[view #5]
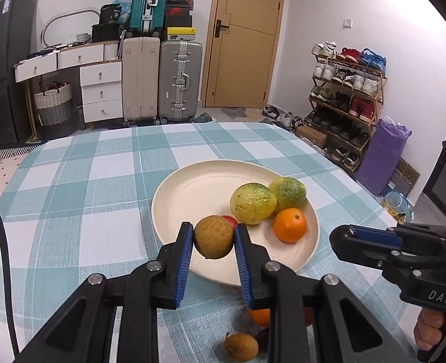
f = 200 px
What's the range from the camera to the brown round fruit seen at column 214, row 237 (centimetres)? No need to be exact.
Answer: 11
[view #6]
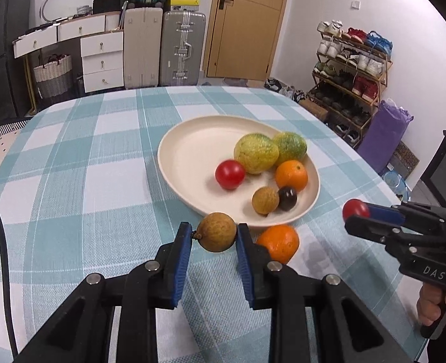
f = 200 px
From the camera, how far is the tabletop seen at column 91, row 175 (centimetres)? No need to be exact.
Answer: 23
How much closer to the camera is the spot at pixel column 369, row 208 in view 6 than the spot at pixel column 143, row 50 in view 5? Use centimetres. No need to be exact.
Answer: 105
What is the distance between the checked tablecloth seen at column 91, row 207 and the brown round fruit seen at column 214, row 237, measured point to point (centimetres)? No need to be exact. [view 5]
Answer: 24
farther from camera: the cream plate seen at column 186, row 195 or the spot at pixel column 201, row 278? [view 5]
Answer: cream plate seen at column 186, row 195
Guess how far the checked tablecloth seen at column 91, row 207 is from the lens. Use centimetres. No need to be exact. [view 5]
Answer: 25
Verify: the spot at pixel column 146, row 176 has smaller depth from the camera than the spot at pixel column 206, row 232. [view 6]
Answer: No
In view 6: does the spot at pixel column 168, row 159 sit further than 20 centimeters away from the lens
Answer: Yes
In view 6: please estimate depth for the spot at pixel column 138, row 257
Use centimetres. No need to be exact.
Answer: 17
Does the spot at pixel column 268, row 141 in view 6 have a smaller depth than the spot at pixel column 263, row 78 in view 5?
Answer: Yes
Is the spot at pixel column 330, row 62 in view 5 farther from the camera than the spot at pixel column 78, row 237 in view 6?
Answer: Yes
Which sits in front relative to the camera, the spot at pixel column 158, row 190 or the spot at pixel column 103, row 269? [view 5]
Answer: spot at pixel column 103, row 269
